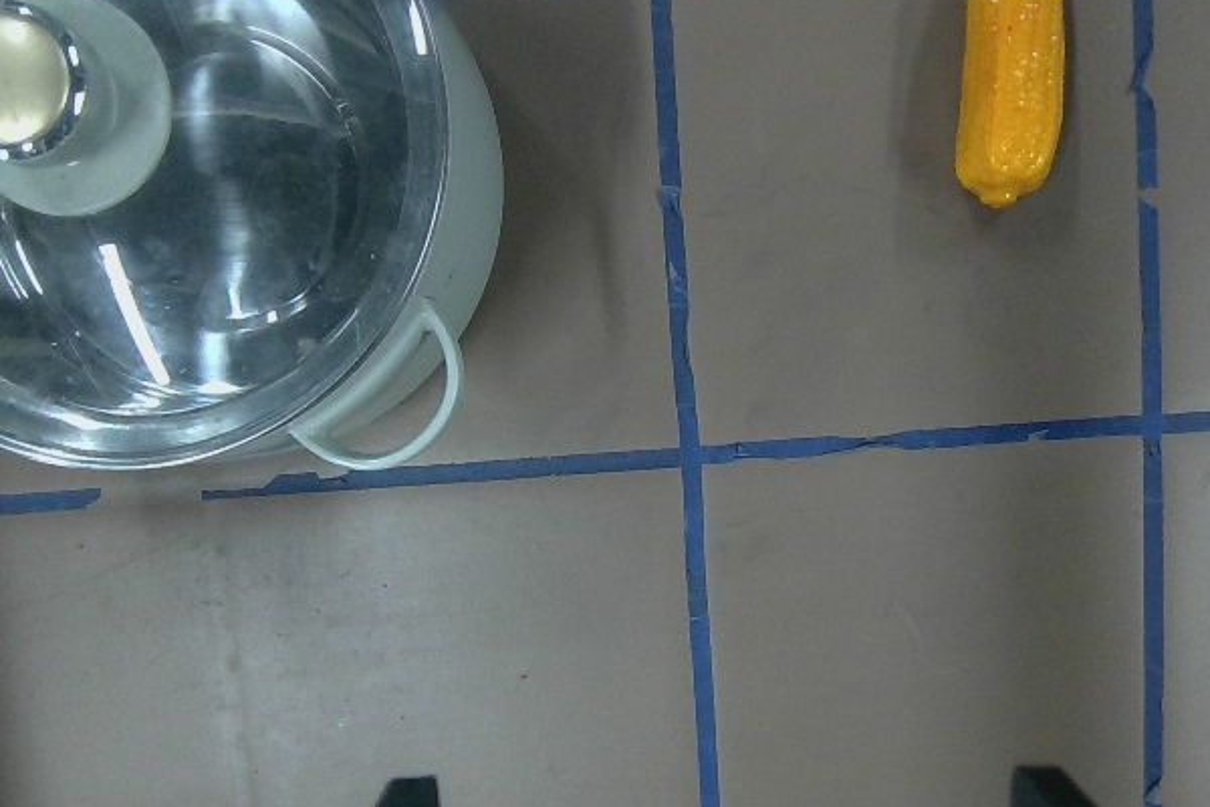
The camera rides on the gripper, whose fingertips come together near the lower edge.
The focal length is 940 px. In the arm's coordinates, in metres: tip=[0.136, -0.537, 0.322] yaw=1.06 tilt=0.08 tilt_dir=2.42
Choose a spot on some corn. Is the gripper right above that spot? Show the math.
Corn: at (1015, 57)
Where the gripper would land: (669, 555)
Gap right in the image ≈ 0.157 m
Gap up in the image ≈ 0.228 m
Image right, in the arm's axes = (cos(yaw), sin(yaw)) = (cos(1.06), sin(1.06)) = (0.489, 0.872)
Image up, in the arm's axes = (-sin(yaw), cos(yaw)) = (-0.872, 0.489)
Move = gap right × image right + gap up × image up = 0.157 × (0.489, 0.872) + 0.228 × (-0.872, 0.489) = (-0.122, 0.248) m
New position = tip + move = (0.136, -0.537) + (-0.122, 0.248) = (0.014, -0.289) m
Length of the move = √((-0.122)² + 0.248²) = 0.276 m
Lined up (within 0.02 m)? 0.276 ≥ 0.02, so no
